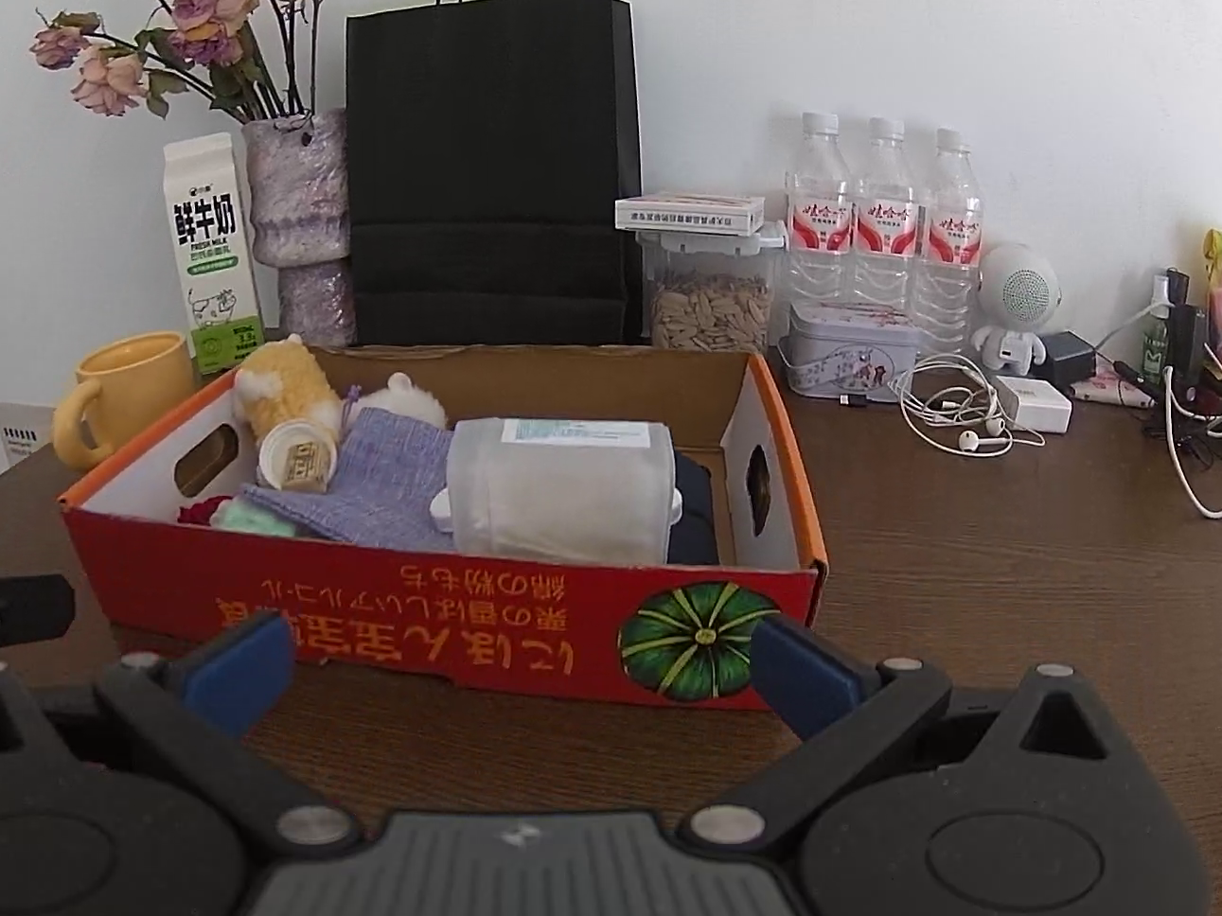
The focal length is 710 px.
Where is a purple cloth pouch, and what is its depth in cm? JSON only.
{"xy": [393, 463], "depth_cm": 38.2}
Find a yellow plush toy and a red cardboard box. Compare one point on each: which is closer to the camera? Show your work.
Yellow plush toy: at (277, 386), depth ≈ 39.1 cm
Red cardboard box: at (509, 625), depth ≈ 25.1 cm
Depths: 25.1 < 39.1
Closer to the camera: red cardboard box
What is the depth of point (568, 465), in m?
0.257
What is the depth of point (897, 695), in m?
0.075
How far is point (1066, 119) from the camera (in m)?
0.462
